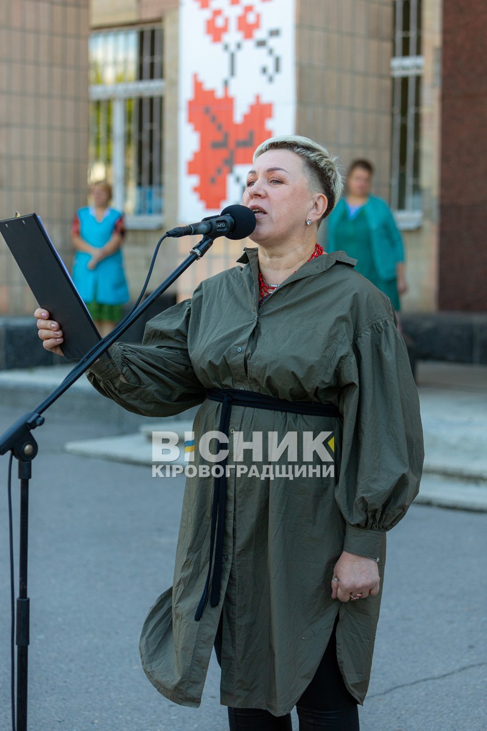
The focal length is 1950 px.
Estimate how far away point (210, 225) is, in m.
4.768
